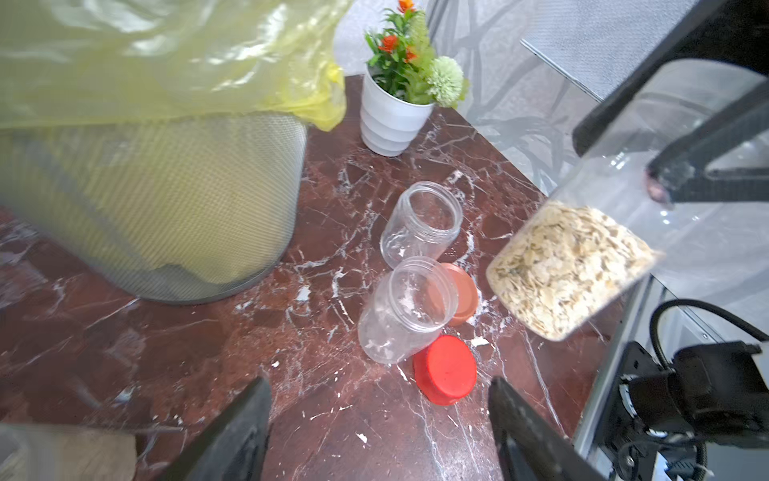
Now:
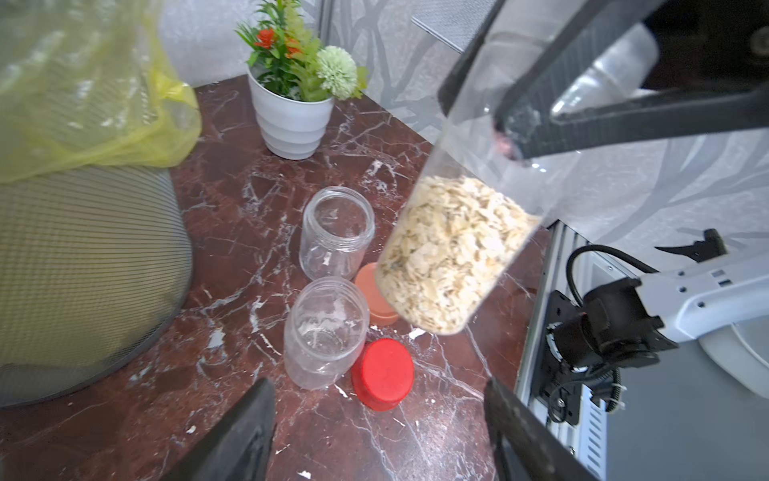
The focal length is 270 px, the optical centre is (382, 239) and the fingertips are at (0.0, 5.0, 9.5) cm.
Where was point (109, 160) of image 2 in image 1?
[302, 113]
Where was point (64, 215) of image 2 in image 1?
[254, 149]
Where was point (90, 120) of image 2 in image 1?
[302, 78]
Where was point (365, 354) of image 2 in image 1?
[432, 345]
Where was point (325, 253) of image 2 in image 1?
[402, 245]
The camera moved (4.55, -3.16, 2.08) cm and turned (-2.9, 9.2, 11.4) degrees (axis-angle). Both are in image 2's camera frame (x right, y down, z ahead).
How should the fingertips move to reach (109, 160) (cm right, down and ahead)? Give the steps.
In image 1: (302, 113)
Lens distortion: small
With the camera's turn undone = (302, 113) rotated by (2.9, -9.2, -11.4) degrees = (222, 111)
Shift in x = 222 - 109 = 113 px
Pixels from centre = 222 - 382 = -160 px
Depth = (focal length · move right - pixels from centre · move ahead) / shift = (270 · 4.55 - (-160) · 2.08) / 113 = (1228.5 - (-332.8)) / 113 = 1561.3 / 113 = 13.8 cm
Right of the camera ≈ -14.0 cm
Down from the camera ≈ -3.8 cm
Offset = (right, down, depth) - fingertips = (-14.0, -3.8, 13.8) - (0.0, 5.0, 9.5) = (-14.0, -8.8, 4.3) cm
Would the fingertips close on that exact spot? no
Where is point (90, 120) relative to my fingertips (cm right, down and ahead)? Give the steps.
In image 1: (302, 78)
Lens distortion: small
With the camera's turn undone = (302, 78) rotated by (2.9, -9.2, -11.4) degrees = (213, 72)
Shift in x = 213 - 90 = 123 px
Pixels from centre = 213 - 382 = -169 px
Depth = (focal length · move right - pixels from centre · move ahead) / shift = (270 · 4.55 - (-169) · 2.08) / 123 = (1228.5 - (-351.52)) / 123 = 1580.02 / 123 = 12.8 cm
Right of the camera ≈ -13.9 cm
Down from the camera ≈ -5.3 cm
Offset = (right, down, depth) - fingertips = (-13.9, -5.3, 12.8) - (0.0, 5.0, 9.5) = (-13.9, -10.3, 3.3) cm
Would the fingertips close on that exact spot? no
